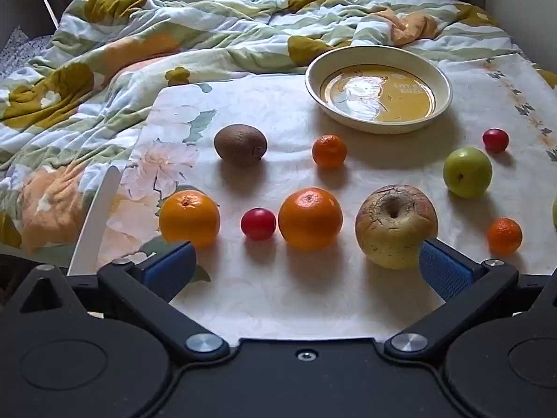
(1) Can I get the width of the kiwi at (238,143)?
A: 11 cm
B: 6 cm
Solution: B
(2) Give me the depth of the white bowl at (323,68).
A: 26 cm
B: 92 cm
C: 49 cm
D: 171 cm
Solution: C
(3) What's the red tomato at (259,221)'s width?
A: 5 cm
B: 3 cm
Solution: B
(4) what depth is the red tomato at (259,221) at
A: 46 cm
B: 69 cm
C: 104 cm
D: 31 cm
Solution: D
